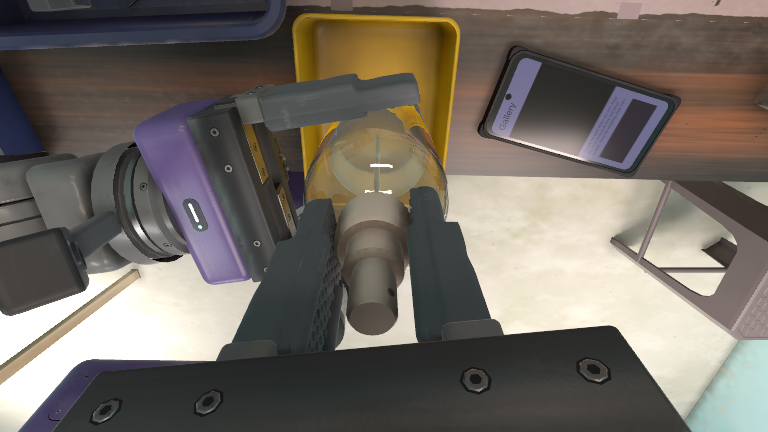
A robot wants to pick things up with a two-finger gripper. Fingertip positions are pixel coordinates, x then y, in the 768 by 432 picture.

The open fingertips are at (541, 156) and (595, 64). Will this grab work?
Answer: Yes

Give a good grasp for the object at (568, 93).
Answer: [[551, 159], [600, 65]]

